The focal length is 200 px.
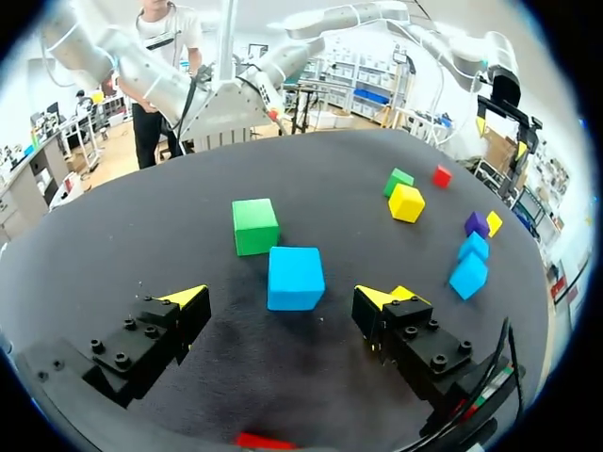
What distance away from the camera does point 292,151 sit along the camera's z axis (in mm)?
293

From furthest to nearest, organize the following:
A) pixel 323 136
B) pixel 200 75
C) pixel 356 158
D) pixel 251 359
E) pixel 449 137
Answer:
pixel 449 137 → pixel 200 75 → pixel 323 136 → pixel 356 158 → pixel 251 359

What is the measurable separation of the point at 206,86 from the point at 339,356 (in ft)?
2.055

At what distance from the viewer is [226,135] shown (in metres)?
0.549

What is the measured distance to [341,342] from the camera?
0.345ft

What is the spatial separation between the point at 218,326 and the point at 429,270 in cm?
18.5

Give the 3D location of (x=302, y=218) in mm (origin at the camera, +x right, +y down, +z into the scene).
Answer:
(13, 0, 185)

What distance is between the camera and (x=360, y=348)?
0.333ft

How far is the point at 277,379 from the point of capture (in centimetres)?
8.5

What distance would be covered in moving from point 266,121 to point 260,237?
1.789ft

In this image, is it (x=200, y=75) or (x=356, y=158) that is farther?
(x=200, y=75)

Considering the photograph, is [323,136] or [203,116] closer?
[323,136]

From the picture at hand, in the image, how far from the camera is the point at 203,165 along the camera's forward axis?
0.781ft

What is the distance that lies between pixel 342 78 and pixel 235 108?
499.1 cm

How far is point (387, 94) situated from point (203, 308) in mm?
4800

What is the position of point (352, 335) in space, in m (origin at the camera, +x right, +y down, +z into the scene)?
(0.042, 0.076, 0.109)

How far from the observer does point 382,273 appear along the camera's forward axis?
0.484 feet

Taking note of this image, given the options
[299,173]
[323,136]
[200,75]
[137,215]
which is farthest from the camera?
[200,75]

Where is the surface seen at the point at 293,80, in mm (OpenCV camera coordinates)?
(37, -997, 1179)

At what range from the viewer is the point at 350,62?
3555mm

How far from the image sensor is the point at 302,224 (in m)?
0.180

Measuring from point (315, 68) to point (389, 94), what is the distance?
5.575 ft

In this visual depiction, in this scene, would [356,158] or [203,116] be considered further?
[203,116]
